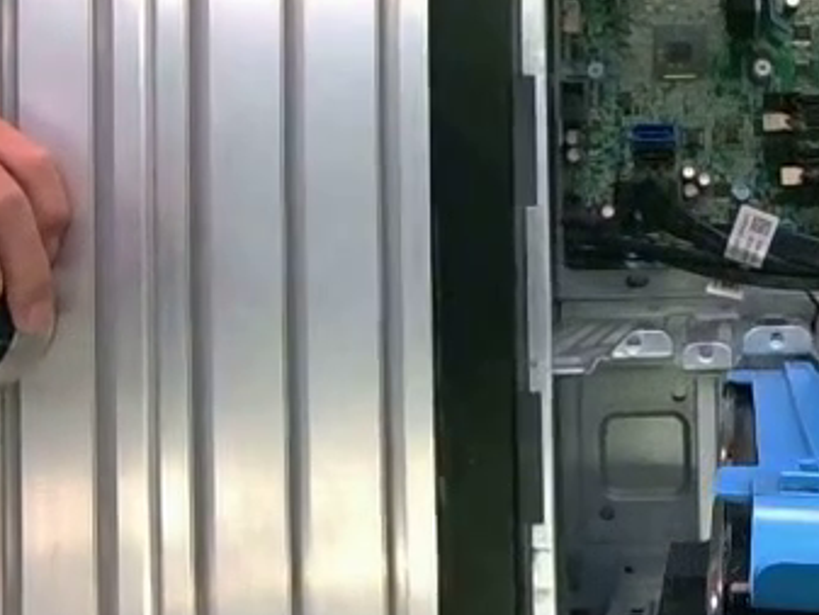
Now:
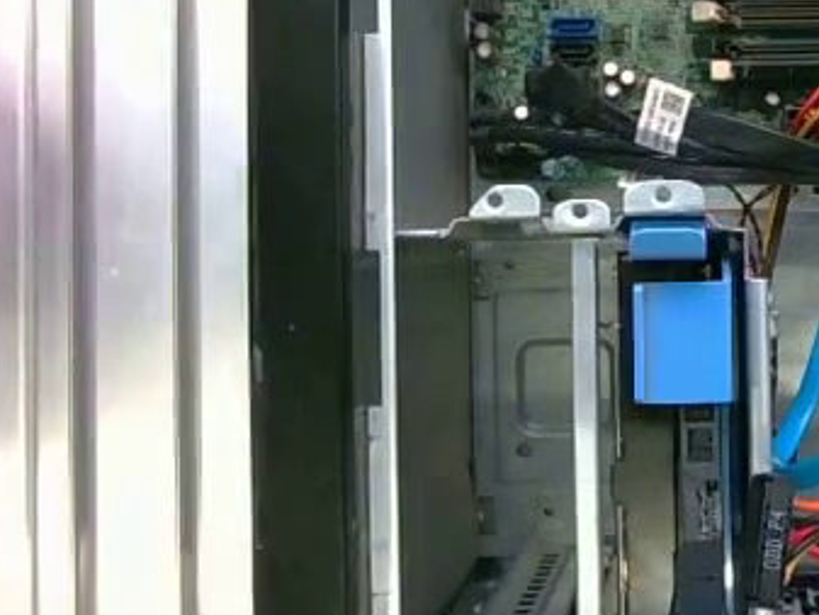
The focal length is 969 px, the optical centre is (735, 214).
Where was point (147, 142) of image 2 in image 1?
[258, 231]
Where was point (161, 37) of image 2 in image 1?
[271, 135]
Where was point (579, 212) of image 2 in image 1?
[705, 352]
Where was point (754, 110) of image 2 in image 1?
[817, 207]
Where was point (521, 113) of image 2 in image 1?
[607, 212]
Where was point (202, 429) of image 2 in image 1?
[311, 493]
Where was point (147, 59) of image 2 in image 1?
[258, 155]
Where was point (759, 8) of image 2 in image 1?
out of view
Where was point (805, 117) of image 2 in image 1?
out of view
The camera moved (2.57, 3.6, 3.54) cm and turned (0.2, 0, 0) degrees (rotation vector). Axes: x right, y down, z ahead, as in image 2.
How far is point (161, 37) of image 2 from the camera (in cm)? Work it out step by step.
In image 1: (271, 135)
Lens distortion: small
Corrected for the turn = (271, 135) rotated by (-0.2, 0, 0) degrees = (271, 138)
Parallax in x = 271 - 161 = 110 px
Pixels from centre = 271 - 735 = -464 px
Depth = (focal length × move right - pixels from centre × move ahead) / parallax = (969 × 2.57 - (-464) × 3.54) / 110 = (2490.33 - (-1642.56)) / 110 = 4132.89 / 110 = 37.6 cm
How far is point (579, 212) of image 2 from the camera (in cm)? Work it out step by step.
In image 1: (705, 352)
Lens distortion: small
Corrected for the turn = (705, 352) rotated by (-0.2, 0, 0) degrees = (705, 355)
Parallax in y = 355 - 212 = 143 px
Pixels from centre = 355 - 214 = 141 px
Depth = (focal length × move down - pixels from centre × move ahead) / parallax = (969 × 3.6 - 141 × 3.54) / 143 = (3488.4 - 499.14) / 143 = 2989.26 / 143 = 20.9 cm
